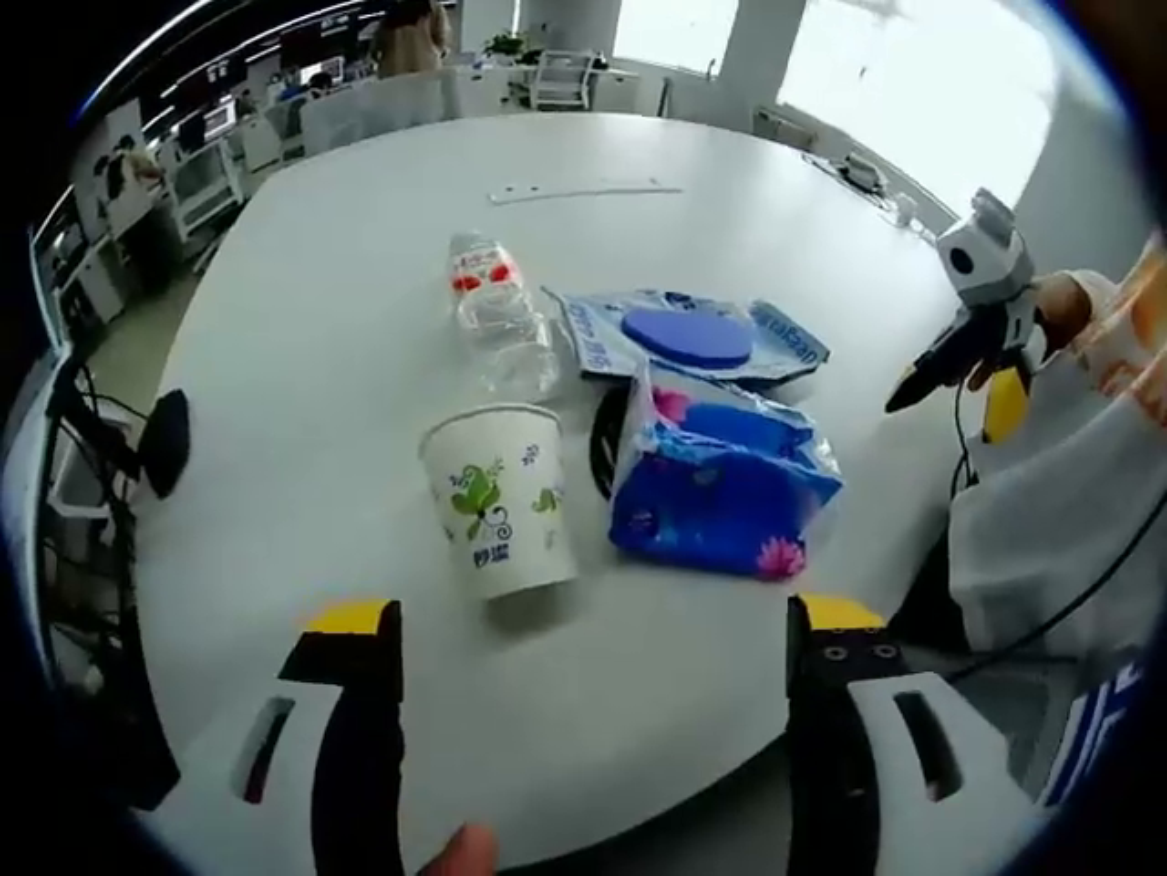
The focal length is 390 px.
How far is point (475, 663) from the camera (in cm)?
16.4
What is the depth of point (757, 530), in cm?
20.1
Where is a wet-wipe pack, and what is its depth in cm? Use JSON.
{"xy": [690, 336], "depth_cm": 26.9}
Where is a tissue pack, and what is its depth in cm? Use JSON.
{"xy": [721, 475], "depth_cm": 18.9}
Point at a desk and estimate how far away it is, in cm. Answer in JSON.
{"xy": [730, 201], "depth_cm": 51.2}
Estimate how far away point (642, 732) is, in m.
0.15
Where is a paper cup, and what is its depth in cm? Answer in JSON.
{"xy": [496, 500], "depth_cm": 15.3}
